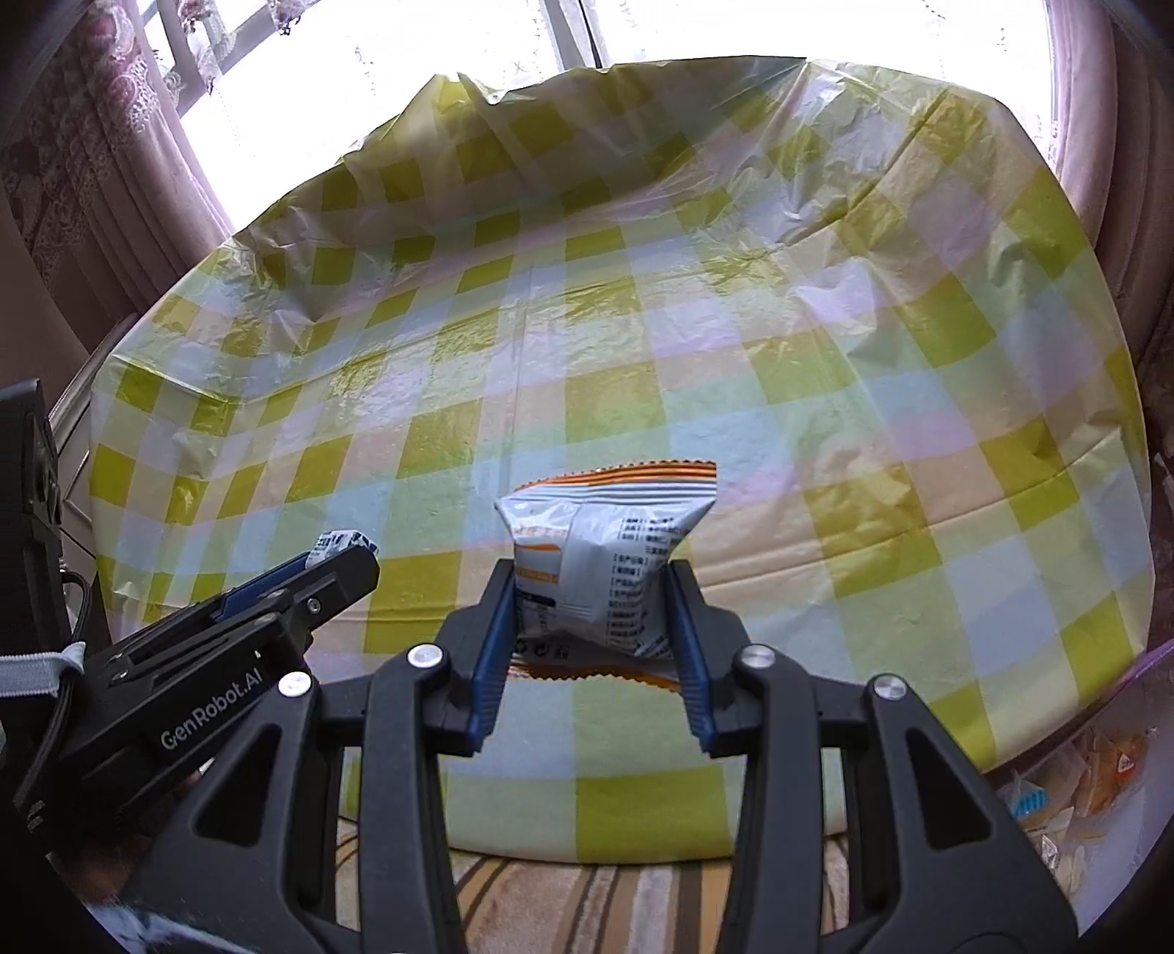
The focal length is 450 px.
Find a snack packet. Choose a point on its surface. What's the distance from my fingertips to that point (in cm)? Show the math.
Where the fingertips would meet: at (597, 582), depth ≈ 12.9 cm
Snack packet: at (593, 538), depth ≈ 10.1 cm
Forward = object depth - fingertip depth = 10.1 - 12.9 = -2.8 cm
Right of the fingertips ≈ -0.1 cm
Down from the fingertips ≈ -1.8 cm
Straight-line distance = √(forward² + right² + down²) = √((-2.8)² + (-0.1)² + (-1.8)²) = 3.3 cm
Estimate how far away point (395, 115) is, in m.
0.389
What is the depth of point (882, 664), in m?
0.137
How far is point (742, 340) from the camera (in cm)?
26.6
